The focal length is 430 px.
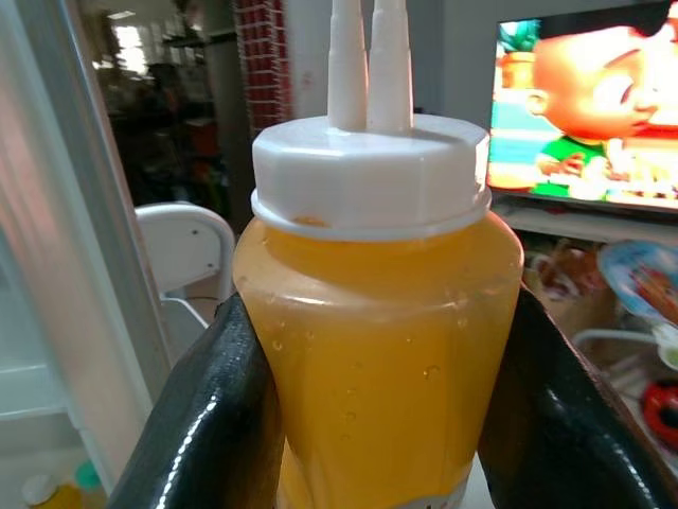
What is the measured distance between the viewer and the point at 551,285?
1128 millimetres

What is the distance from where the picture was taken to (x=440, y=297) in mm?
57

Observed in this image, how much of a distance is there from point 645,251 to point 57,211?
127.2cm

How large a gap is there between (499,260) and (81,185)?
0.396 meters

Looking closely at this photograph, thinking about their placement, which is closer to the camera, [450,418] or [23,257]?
[450,418]

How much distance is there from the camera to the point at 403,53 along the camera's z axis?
6.1 centimetres

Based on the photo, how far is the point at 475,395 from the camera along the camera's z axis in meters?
0.065

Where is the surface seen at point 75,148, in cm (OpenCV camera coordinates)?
(-22.4, -8.6, 36.3)

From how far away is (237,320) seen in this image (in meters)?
0.065

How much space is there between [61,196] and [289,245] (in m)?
0.372

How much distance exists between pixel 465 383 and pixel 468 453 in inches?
0.69

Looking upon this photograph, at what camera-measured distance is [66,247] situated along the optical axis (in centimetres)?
36.1

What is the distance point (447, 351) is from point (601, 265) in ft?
4.034

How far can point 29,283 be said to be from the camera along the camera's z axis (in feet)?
1.100

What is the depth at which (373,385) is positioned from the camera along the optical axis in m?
0.060

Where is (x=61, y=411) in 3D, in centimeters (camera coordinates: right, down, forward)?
(-26.0, 15.2, 40.2)

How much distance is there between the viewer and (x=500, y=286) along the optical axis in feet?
0.199

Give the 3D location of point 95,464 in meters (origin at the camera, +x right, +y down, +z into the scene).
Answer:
(-0.230, 0.203, 0.405)

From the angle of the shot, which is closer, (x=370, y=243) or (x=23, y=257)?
(x=370, y=243)

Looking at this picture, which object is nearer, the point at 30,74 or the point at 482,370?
the point at 482,370
